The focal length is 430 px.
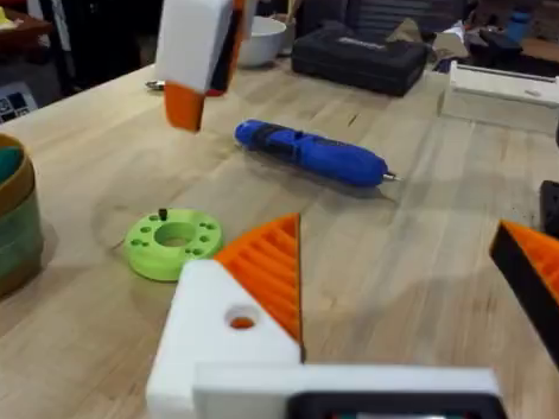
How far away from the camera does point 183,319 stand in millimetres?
128

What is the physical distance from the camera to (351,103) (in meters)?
0.743

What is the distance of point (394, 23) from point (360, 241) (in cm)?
151.8

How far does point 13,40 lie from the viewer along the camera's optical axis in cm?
136.1

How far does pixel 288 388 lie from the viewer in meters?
0.099

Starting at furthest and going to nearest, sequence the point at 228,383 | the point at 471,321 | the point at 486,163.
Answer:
the point at 486,163
the point at 471,321
the point at 228,383

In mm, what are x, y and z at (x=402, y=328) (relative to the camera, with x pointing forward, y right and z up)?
(355, 103, -99)

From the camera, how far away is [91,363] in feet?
1.043

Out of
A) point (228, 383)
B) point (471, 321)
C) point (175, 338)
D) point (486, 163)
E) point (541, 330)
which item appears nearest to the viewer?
point (228, 383)

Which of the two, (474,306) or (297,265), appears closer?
(297,265)

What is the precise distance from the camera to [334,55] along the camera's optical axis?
788 mm

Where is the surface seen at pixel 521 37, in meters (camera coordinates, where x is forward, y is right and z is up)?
(1.616, 0.922, 0.655)

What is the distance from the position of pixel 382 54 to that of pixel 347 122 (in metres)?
0.195

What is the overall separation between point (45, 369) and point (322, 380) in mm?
285

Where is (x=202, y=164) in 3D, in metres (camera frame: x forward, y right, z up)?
(0.552, -0.097, 0.057)

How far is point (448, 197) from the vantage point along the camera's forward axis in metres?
0.517

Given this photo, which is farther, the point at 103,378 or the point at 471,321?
the point at 471,321

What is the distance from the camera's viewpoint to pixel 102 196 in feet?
1.598

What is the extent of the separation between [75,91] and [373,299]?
283.6 centimetres

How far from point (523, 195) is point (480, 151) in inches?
4.46

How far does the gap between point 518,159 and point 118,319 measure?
55.8 centimetres

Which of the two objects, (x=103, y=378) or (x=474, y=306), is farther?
(x=474, y=306)

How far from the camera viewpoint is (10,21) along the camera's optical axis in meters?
1.413
